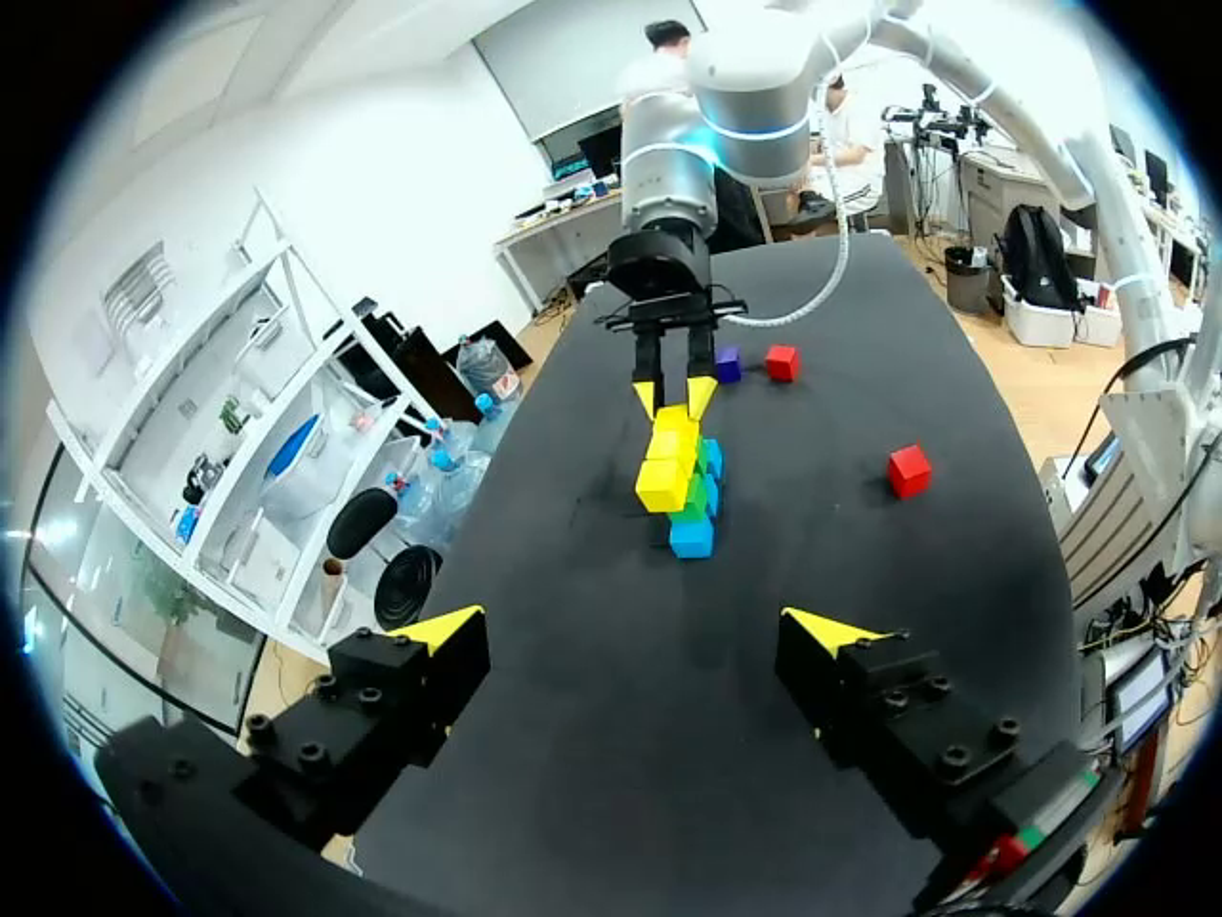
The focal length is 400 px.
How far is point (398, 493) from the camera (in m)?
1.32
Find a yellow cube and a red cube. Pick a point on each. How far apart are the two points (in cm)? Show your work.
Yellow cube: pixel (659, 482), depth ≈ 30.5 cm
Red cube: pixel (909, 472), depth ≈ 27.9 cm
Gap across the image ≈ 21.2 cm
Depth gap = 30.5 - 27.9 = 2.6 cm
Straight-line distance = sqrt(gap across the image^2 + depth gap^2) = sqrt(21.2^2 + 2.6^2) = 21.4 cm
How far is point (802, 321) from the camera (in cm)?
50.8
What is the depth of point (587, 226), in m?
3.00
